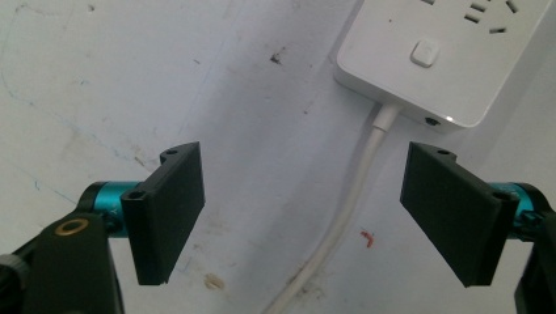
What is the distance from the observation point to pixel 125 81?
21.7cm

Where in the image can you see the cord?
[348, 209]

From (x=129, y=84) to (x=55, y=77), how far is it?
0.222 feet

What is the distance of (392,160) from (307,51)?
0.303 feet

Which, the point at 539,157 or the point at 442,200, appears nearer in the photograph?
the point at 442,200

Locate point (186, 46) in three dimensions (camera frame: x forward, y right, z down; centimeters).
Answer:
(20.8, -6.7, -8.2)

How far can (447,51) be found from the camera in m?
0.152

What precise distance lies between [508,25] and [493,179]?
0.088 meters

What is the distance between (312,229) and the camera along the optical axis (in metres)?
0.193

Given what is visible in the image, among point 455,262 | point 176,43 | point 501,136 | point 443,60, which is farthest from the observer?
point 176,43

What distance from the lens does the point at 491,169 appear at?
174mm

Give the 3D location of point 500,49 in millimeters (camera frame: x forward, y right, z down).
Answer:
(148, 116, -57)

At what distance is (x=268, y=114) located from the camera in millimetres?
198

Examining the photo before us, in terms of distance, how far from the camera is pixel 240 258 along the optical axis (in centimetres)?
20.1

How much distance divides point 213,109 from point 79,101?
0.372 ft

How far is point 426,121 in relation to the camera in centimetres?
16.8

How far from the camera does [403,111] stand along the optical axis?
0.174m

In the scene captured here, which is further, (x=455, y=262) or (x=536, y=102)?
(x=536, y=102)
